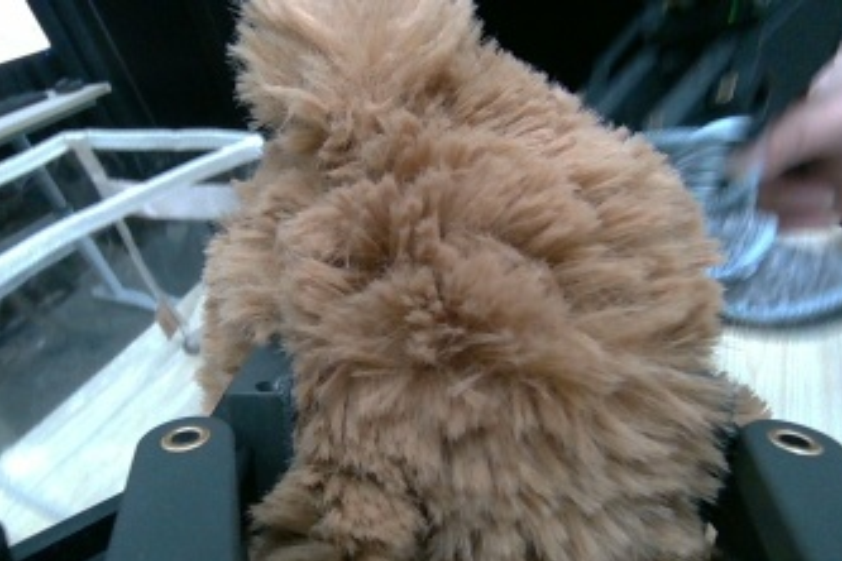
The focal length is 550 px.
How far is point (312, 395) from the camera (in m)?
0.08
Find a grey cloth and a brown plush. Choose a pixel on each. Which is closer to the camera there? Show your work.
Grey cloth: at (792, 284), depth ≈ 16.4 cm
Brown plush: at (466, 251), depth ≈ 7.6 cm
Comparison: 7.6 < 16.4
Closer: brown plush
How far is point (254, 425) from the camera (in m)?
0.08
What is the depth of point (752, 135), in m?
0.17
